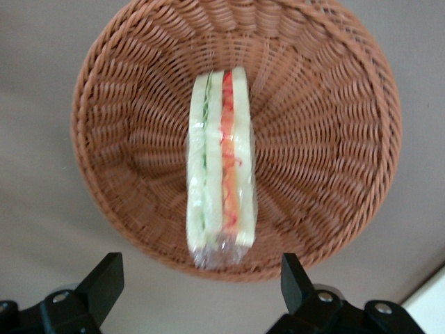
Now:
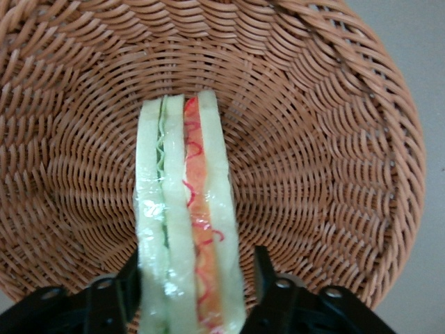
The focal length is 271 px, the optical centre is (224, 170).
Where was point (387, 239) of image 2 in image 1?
[379, 159]
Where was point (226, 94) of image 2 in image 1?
[252, 70]
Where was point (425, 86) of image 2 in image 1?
[404, 42]
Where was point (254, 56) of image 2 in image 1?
[270, 38]
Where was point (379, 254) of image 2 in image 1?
[375, 171]
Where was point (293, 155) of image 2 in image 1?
[306, 108]
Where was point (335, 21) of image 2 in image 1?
[324, 9]
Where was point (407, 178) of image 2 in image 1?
[388, 112]
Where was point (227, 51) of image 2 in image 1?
[250, 38]
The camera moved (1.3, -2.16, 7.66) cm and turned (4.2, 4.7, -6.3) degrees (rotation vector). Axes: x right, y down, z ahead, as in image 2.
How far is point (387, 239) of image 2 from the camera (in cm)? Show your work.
Same point in image 1: (379, 159)
Lens distortion: small
Corrected for the turn = (379, 159) rotated by (-4.2, -4.7, 6.3) degrees = (350, 194)
Shift in y = 194 − 239 = -45 px
Pixels from centre = 194 − 170 = 24 px
Depth = (focal length × move down − pixels from centre × move ahead) / shift = (271 × (-2.16) − 24 × 7.66) / (-45) = (-585.36 − 183.84) / (-45) = -769.2 / (-45) = 17.1 cm
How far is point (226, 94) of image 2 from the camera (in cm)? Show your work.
Same point in image 1: (252, 70)
Lens distortion: small
Corrected for the turn = (252, 70) rotated by (-4.2, -4.7, 6.3) degrees = (239, 95)
Shift in x = 239 − 226 = 13 px
Pixels from centre = 239 − 224 = 15 px
Depth = (focal length × move right − pixels from centre × move ahead) / shift = (271 × 1.3 − 15 × 7.66) / 13 = (352.3 − 114.9) / 13 = 237.4 / 13 = 18.3 cm
